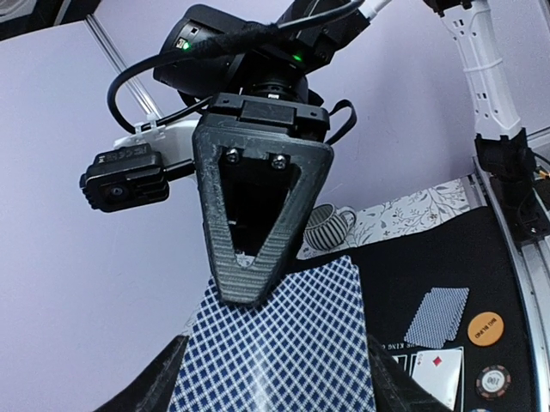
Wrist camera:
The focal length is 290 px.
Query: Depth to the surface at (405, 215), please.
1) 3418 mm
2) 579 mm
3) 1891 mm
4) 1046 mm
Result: 2
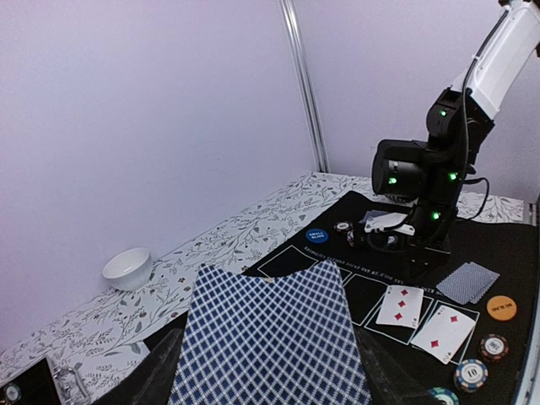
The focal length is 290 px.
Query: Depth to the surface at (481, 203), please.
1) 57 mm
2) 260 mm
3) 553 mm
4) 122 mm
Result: 3
